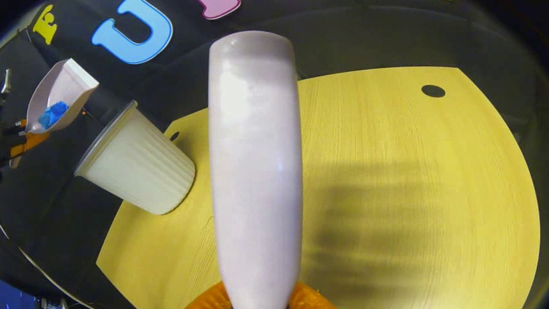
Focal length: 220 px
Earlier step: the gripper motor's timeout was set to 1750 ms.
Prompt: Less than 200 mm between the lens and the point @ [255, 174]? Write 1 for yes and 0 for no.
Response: 1

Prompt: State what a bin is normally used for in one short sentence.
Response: It is normally used for holding rubbish.

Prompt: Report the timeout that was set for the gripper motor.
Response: 1750 ms

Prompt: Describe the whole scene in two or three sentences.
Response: A pale, rounded, elongated object rises from the bottom of the view in front of a yellow wood-grain surface. To the left are a tilted whitish container and a pale scoop-shaped object with something blue in it. Colourful letter shapes sit on a dark background near the top left.

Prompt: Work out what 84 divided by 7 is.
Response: 84 divided by 7 is 12.

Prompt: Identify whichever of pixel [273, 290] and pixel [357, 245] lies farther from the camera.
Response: That would be pixel [357, 245].

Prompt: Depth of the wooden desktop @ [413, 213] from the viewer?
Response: Close to 210 mm.

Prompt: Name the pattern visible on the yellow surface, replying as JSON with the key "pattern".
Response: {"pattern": "wood grain"}

